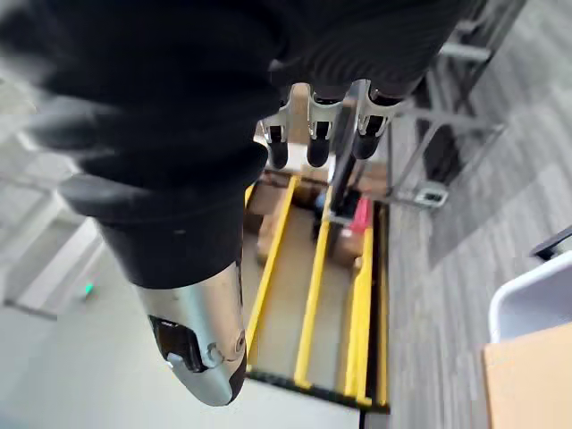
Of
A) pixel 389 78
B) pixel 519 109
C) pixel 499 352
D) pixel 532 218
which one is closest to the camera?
pixel 389 78

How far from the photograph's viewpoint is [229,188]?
0.07m

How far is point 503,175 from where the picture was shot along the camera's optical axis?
44.97 inches

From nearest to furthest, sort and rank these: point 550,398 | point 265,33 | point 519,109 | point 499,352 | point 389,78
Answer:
point 265,33 < point 389,78 < point 550,398 < point 499,352 < point 519,109

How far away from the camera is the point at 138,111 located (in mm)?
50

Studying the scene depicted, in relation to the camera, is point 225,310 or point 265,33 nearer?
point 265,33

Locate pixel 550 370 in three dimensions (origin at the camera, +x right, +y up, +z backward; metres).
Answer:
(0.243, -0.132, -0.239)

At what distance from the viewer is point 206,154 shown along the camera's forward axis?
60 millimetres

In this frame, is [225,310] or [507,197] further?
[507,197]

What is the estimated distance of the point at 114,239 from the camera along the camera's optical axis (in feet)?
0.23

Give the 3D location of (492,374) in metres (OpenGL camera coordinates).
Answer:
(0.244, -0.173, -0.309)

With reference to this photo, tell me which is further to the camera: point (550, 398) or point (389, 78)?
point (550, 398)

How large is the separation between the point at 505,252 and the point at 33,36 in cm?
135.2

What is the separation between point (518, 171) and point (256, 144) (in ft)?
4.50

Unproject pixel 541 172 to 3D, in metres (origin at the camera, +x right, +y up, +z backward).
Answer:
(0.919, 0.180, -0.951)

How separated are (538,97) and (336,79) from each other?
1.42 m

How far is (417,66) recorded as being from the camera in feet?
0.28

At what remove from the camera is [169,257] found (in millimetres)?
75

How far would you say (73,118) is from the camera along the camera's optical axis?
0.158 ft

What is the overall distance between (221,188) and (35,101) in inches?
1.48

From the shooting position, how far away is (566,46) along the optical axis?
3.041ft
